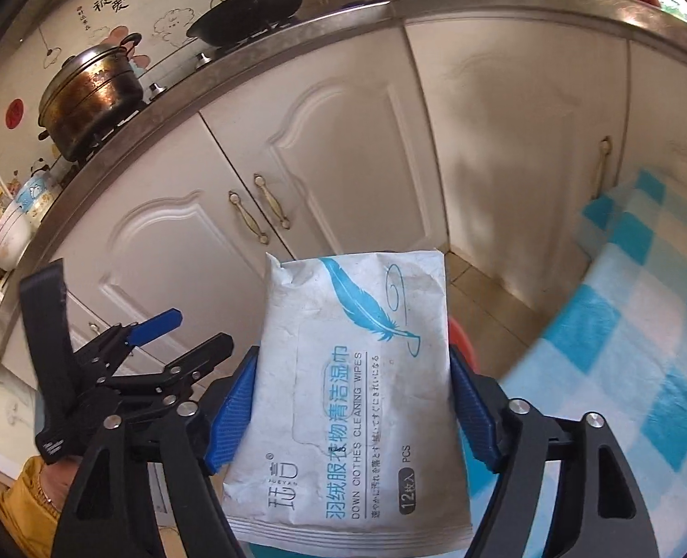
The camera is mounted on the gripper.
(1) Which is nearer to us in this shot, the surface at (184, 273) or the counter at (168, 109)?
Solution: The counter at (168, 109)
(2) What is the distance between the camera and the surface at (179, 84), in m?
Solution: 0.289 meters
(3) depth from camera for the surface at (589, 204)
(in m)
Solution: 0.309 meters
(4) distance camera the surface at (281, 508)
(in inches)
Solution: 2.6 inches
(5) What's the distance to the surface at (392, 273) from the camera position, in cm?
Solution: 11.6 centimeters
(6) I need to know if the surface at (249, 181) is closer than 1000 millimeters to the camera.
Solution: Yes
